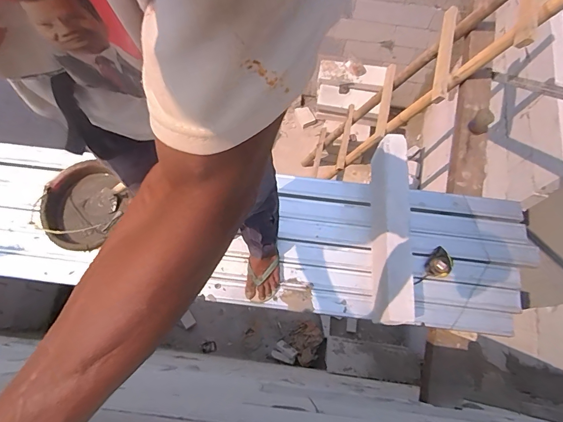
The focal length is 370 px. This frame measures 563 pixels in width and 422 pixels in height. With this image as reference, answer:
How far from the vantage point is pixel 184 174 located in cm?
21.8

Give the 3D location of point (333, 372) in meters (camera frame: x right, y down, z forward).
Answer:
(0.356, 1.100, 2.527)

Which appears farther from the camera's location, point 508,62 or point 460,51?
point 508,62

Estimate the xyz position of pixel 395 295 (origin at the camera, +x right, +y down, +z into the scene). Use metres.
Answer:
(0.317, 0.235, 1.029)

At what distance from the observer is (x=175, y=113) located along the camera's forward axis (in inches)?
7.39

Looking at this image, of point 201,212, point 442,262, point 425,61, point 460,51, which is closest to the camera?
point 201,212

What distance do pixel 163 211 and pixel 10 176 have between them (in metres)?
1.480

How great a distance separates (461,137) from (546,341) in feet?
2.710

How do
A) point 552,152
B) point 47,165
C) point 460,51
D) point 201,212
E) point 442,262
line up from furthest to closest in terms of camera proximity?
point 460,51
point 552,152
point 47,165
point 442,262
point 201,212

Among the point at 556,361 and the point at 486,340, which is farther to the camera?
the point at 486,340

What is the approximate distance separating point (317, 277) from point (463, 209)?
0.577 meters

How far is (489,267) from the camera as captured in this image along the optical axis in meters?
1.248

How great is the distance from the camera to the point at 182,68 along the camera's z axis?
0.170 meters

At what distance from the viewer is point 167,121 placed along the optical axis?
19.4cm

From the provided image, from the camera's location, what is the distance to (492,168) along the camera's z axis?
1947 millimetres

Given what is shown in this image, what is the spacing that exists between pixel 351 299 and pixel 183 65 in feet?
3.781

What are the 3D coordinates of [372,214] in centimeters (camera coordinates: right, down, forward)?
(32.3, 1.1, 131.1)

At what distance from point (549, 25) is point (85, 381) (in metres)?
2.384

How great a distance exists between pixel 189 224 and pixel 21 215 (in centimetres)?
138.9

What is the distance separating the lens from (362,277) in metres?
1.239

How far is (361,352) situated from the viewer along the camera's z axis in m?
2.316

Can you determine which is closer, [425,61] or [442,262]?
[442,262]

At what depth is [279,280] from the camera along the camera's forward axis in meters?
1.238
